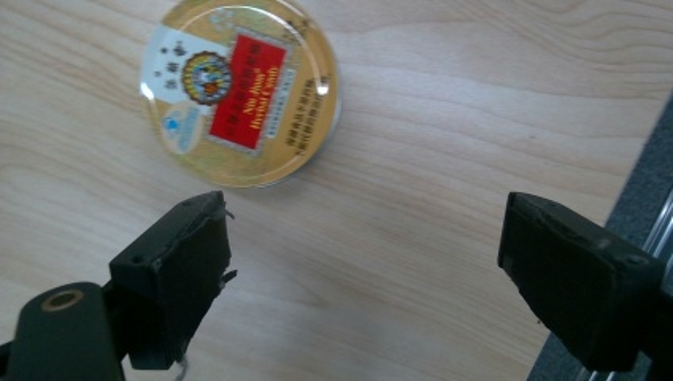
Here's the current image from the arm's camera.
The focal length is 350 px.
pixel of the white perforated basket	not in frame
distance camera to the surface at (383,262)	6.0 inches
the surface at (392,246) depth value	6.0 inches
camera-to-tin distance	4.7 inches
